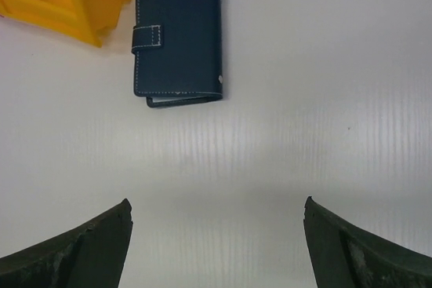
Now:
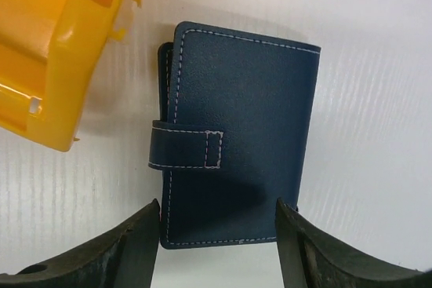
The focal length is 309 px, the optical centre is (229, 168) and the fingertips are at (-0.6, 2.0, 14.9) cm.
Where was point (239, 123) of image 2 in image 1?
[173, 20]
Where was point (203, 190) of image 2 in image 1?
[154, 60]
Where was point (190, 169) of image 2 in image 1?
[145, 47]
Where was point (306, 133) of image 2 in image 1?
[220, 24]
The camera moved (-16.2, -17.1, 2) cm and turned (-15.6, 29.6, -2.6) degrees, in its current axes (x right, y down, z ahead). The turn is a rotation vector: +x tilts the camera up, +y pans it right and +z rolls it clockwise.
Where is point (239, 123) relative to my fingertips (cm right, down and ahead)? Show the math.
Same point in image 1: (173, 20)
Lens distortion: small
Without the rotation = (173, 20) rotated by (15.6, -29.6, 2.6) degrees = (-60, -189)
Parallax in y = -189 - 123 = -312 px
Pixels from centre = -189 - 168 = -357 px
Depth = (focal length * move down - pixels from centre * move ahead) / parallax = (309 * (-17.1) - (-357) * 2) / (-312) = (-5283.9 - (-714)) / (-312) = -4569.9 / (-312) = 14.6 cm
Right of the camera = (x - centre x) * depth / focal length = (239 - 229) * 14.6 / 309 = 0.5 cm
Down from the camera = (y - centre y) * depth / focal length = (123 - 168) * 14.6 / 309 = -2.1 cm
Offset = (right, down, depth) - fingertips = (0.5, -2.1, 14.6) - (-0.6, 2.0, 14.9) = (1.1, -4.1, -0.3) cm
Is that point where the fingertips would close? no
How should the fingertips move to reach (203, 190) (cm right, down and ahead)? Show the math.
Same point in image 1: (154, 60)
Lens distortion: small
Without the rotation = (154, 60) rotated by (15.6, -29.6, 2.6) degrees = (-92, -126)
Parallax in y = -126 - 190 = -316 px
Pixels from centre = -126 - 168 = -294 px
Depth = (focal length * move down - pixels from centre * move ahead) / parallax = (309 * (-17.1) - (-294) * 2) / (-316) = (-5283.9 - (-588)) / (-316) = -4695.9 / (-316) = 14.9 cm
Right of the camera = (x - centre x) * depth / focal length = (203 - 229) * 14.9 / 309 = -1.3 cm
Down from the camera = (y - centre y) * depth / focal length = (190 - 168) * 14.9 / 309 = 1.1 cm
Offset = (right, down, depth) - fingertips = (-1.3, 1.1, 14.9) - (-0.6, 2.0, 14.9) = (-0.7, -0.9, 0.0) cm
Is that point where the fingertips would close? maybe
